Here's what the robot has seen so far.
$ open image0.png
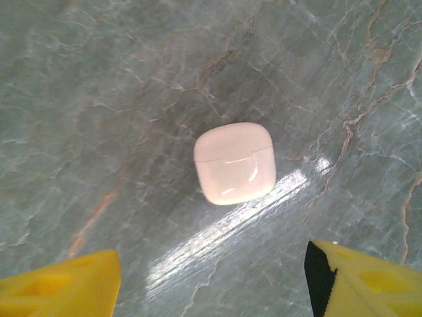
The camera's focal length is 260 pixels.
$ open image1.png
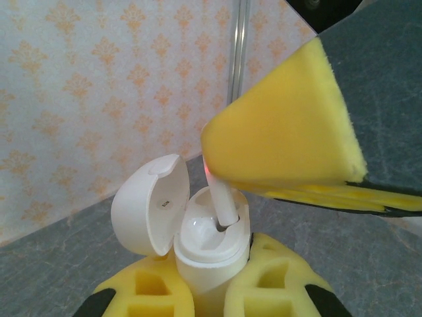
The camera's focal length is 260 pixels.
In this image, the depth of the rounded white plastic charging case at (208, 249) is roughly 2.7 inches.
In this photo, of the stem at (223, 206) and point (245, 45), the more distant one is point (245, 45).
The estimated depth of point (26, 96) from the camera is 18.5 inches.
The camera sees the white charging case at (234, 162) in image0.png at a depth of 5.6 inches.
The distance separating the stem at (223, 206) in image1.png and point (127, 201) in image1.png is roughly 1.0 inches.
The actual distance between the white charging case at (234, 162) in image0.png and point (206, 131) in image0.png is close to 1.1 inches.
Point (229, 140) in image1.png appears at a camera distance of 2.6 inches.
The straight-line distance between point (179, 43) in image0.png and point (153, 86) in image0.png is 1.1 inches.
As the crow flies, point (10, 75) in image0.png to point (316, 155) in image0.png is 7.3 inches.
